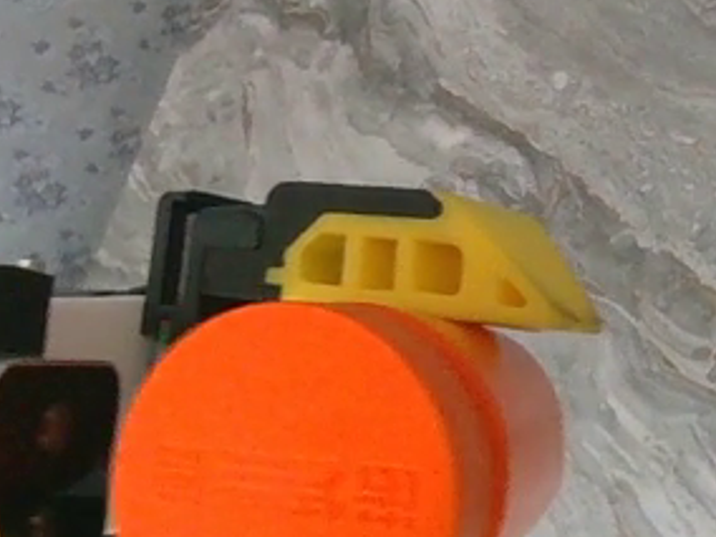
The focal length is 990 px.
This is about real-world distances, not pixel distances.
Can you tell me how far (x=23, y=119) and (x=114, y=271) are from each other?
0.144 m

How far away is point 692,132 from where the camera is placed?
462 mm

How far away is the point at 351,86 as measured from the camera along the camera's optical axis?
0.634 metres

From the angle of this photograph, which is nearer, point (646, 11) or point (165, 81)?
point (646, 11)

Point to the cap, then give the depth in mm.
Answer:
(308, 497), 130 mm

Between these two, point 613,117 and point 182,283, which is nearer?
point 182,283

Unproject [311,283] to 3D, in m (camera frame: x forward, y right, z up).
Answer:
(0.203, -0.009, -0.003)

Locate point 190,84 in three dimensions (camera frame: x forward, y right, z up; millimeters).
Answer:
(765, -130, 144)

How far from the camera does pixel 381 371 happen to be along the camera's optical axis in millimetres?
129

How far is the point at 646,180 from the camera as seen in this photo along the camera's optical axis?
1.559 ft

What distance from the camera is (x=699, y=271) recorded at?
17.72 inches

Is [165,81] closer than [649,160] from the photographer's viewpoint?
No

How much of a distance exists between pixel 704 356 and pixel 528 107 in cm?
16.9

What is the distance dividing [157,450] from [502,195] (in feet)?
1.369

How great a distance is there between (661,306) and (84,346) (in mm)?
317

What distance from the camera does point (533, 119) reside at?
0.528m

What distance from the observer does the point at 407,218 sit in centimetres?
19.7

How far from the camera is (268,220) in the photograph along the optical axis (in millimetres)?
209
